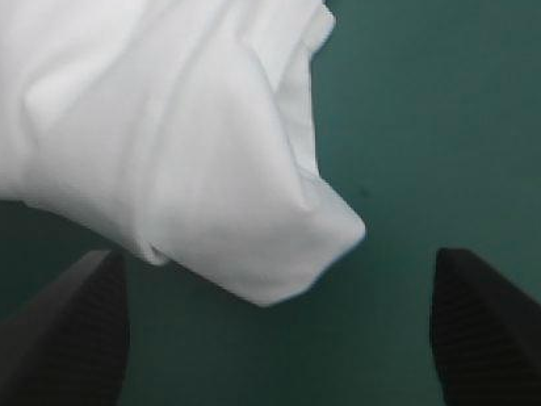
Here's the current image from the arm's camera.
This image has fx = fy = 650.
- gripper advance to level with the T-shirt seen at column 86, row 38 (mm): 138
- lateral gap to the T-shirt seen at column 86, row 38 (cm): left: 7.0
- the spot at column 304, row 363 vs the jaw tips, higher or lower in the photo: lower
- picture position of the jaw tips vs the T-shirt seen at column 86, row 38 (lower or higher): lower
